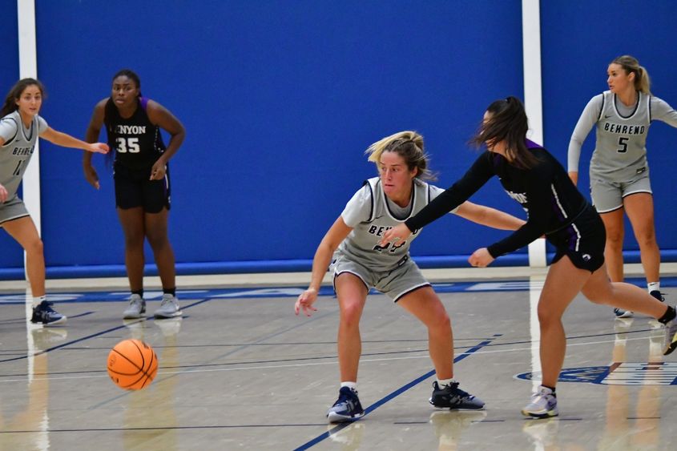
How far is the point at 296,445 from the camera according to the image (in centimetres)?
839

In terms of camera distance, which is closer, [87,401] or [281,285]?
[87,401]

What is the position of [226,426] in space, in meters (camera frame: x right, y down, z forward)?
(-0.53, 0.95, 9.21)

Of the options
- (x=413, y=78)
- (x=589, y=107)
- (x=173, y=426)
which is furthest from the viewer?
(x=413, y=78)

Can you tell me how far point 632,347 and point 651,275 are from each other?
279 cm

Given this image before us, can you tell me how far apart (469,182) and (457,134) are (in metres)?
13.3

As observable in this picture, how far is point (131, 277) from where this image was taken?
1699 cm

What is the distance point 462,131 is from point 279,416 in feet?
43.6

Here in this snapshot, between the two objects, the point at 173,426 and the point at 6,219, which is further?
the point at 6,219

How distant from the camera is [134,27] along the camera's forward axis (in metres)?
23.2

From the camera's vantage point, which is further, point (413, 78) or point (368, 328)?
point (413, 78)

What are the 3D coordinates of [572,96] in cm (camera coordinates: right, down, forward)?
(267, -147, 2215)

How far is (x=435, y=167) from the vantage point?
22.8 m

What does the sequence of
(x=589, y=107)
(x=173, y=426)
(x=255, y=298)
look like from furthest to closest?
(x=255, y=298)
(x=589, y=107)
(x=173, y=426)

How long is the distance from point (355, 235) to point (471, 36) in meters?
12.6

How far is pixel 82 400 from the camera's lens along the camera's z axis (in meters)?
10.6

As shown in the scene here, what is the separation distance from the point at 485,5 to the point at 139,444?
14459mm

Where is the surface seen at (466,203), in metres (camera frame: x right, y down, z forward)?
(0.66, -0.11, 9.96)

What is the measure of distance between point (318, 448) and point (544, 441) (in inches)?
37.8

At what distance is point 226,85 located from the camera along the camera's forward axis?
23.0 m

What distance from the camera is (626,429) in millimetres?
8352

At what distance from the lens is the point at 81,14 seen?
23324 mm

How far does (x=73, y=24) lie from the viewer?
23.4 m
